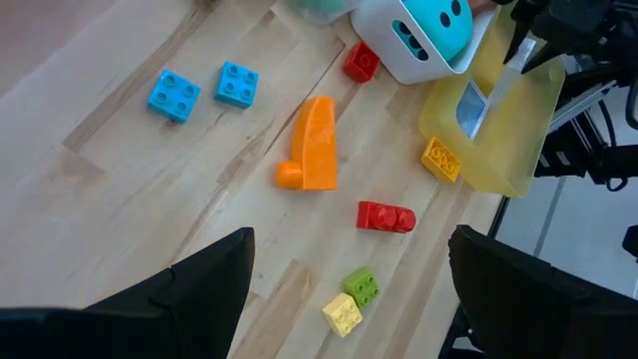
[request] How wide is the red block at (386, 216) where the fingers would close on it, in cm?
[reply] 2.9 cm
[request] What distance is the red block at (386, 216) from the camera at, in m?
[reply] It's roughly 0.357 m from the lens.
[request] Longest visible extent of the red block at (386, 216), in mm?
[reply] Estimated 67 mm.
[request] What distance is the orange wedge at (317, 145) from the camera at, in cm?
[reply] It's roughly 31.9 cm from the lens.
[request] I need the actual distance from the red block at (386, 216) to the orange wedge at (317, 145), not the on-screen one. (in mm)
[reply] 113 mm or so.
